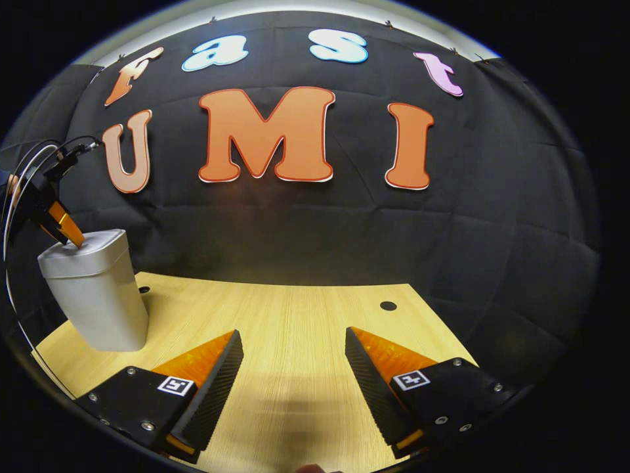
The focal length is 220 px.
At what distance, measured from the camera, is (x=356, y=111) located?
0.441m

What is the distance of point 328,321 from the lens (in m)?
0.508

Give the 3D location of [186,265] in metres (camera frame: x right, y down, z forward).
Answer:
(-0.440, 0.114, 0.615)

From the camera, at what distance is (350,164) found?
0.501 meters

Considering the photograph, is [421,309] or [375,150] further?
[421,309]

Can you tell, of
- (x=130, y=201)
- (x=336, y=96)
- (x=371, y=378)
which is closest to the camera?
(x=371, y=378)

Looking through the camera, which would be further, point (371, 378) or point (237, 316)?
point (237, 316)

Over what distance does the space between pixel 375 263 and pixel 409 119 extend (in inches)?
19.74

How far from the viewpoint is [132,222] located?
0.521 m

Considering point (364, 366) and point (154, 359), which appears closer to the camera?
point (364, 366)

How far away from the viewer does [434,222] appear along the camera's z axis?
1.914ft

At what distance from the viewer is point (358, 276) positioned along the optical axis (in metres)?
0.663

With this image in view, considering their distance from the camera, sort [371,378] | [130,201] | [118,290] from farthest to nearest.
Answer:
[130,201], [118,290], [371,378]

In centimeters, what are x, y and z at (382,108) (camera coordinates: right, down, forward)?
(19.4, -38.4, 43.8)

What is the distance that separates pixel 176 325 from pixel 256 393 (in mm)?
300

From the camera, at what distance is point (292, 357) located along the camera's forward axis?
37.8 centimetres

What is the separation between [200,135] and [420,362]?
0.636 meters

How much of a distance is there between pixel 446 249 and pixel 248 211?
0.664 meters

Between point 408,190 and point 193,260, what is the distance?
71.5 cm

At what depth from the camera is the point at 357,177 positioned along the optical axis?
0.516m

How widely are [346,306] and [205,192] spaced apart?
1.806 feet

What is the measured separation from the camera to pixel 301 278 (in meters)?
0.656

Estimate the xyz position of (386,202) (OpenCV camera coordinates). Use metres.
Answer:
(0.200, -0.106, 0.551)
